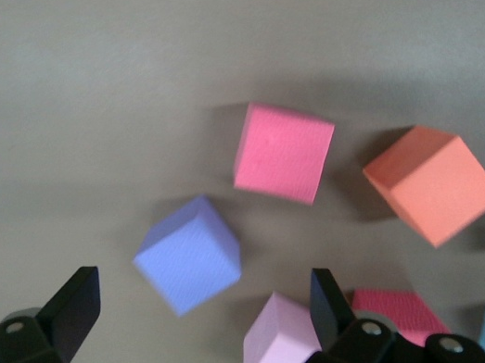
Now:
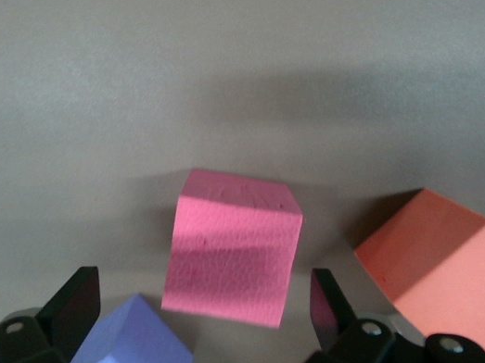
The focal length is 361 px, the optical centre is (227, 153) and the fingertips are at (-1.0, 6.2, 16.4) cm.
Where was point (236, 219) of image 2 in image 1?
[289, 127]
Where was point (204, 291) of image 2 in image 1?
[265, 175]
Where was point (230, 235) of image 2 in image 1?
[285, 137]
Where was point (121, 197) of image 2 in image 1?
[196, 120]
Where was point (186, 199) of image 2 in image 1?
[256, 111]
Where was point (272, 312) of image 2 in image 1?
[309, 192]
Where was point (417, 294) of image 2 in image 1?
[405, 185]
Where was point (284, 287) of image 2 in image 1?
[318, 175]
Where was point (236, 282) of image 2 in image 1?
[287, 170]
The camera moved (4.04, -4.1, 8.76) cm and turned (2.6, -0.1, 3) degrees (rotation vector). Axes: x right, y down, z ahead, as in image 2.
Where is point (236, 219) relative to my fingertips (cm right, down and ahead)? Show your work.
Same point in image 1: (289, 127)
Lens distortion: small
Without the rotation = (289, 127) rotated by (-2.6, 0.1, -3) degrees = (288, 140)
Shift in y = 140 − 219 = -79 px
Pixels from centre = 140 − 153 = -13 px
Depth = (focal length × move down − pixels from centre × move ahead) ÷ shift = (361 × (-4.1) − (-13) × 8.76) ÷ (-79) = (-1480.1 − (-113.88)) ÷ (-79) = -1366.22 ÷ (-79) = 17.3 cm
Right of the camera = (x − centre x) × depth ÷ focal length = (236 − 227) × 17.3 ÷ 361 = 0.4 cm
Down from the camera = (y − centre y) × depth ÷ focal length = (219 − 153) × 17.3 ÷ 361 = 3.2 cm
From the fingertips = (right, down, depth) − fingertips = (0.4, 3.2, 17.3) − (-1.0, 6.2, 16.4) = (1.4, -3.0, 0.9) cm
Between the fingers? no
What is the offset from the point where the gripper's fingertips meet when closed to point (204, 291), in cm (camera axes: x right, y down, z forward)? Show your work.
Same point in image 1: (265, 175)
Lens distortion: small
Without the rotation = (265, 175) rotated by (-2.6, 0.1, -3) degrees = (267, 189)
Shift in y = 189 − 291 = -102 px
Pixels from centre = 189 − 153 = 36 px
Depth = (focal length × move down − pixels from centre × move ahead) ÷ shift = (361 × (-4.1) − 36 × 8.76) ÷ (-102) = (-1480.1 − 315.36) ÷ (-102) = -1795.46 ÷ (-102) = 17.6 cm
Right of the camera = (x − centre x) × depth ÷ focal length = (204 − 227) × 17.6 ÷ 361 = -1.1 cm
Down from the camera = (y − centre y) × depth ÷ focal length = (291 − 153) × 17.6 ÷ 361 = 6.7 cm
From the fingertips = (right, down, depth) − fingertips = (-1.1, 6.7, 17.6) − (-1.0, 6.2, 16.4) = (-0.1, 0.5, 1.2) cm
Between the fingers? maybe
